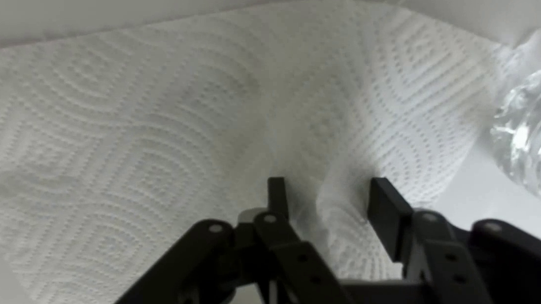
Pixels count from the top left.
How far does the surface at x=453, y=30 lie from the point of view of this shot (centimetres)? I'd estimate 15.0cm.
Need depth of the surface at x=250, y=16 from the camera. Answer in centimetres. Close to 14.5cm.
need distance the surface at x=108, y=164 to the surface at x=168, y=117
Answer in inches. About 1.4in.
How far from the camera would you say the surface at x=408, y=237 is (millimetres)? Somewhere near 125mm.
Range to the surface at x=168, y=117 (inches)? I'd estimate 6.1in.
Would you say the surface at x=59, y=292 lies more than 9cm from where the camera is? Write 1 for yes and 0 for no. 1
